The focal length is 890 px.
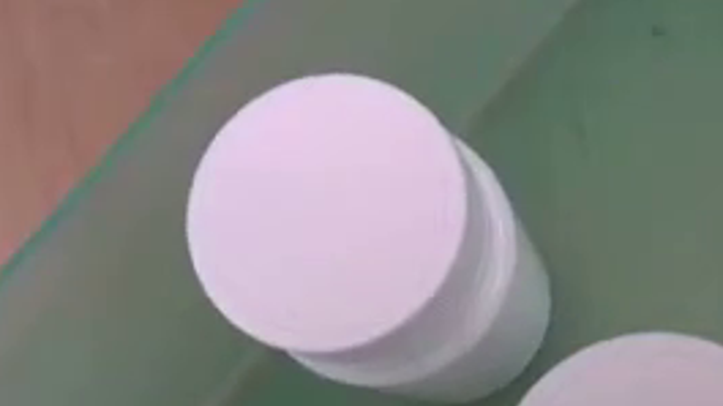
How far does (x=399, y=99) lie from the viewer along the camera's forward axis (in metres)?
0.12

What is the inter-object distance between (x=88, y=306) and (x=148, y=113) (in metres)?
0.04

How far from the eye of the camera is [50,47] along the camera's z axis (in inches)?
8.76

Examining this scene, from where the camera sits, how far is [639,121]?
6.90 inches

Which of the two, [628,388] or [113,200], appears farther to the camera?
[113,200]

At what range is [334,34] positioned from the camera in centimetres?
20.2

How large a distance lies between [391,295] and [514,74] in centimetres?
9.2

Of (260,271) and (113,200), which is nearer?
(260,271)

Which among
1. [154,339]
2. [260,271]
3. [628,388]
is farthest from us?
[154,339]

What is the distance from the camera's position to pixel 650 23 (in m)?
0.18

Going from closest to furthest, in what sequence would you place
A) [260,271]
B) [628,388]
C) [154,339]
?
[628,388]
[260,271]
[154,339]

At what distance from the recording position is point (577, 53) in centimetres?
18.4

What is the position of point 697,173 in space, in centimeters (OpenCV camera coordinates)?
(6.6, -0.7, 16.9)

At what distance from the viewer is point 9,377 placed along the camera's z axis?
0.659ft

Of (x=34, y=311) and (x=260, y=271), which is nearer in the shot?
(x=260, y=271)

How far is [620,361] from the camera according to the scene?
91 millimetres

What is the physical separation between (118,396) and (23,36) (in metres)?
0.09

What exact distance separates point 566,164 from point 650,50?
30mm

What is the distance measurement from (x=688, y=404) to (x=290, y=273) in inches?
2.00

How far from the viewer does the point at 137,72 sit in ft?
0.70

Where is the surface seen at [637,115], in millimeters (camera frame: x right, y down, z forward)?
(56, -18, 176)

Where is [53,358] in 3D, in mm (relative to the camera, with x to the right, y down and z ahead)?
(-62, 33, 199)

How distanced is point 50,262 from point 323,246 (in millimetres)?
110
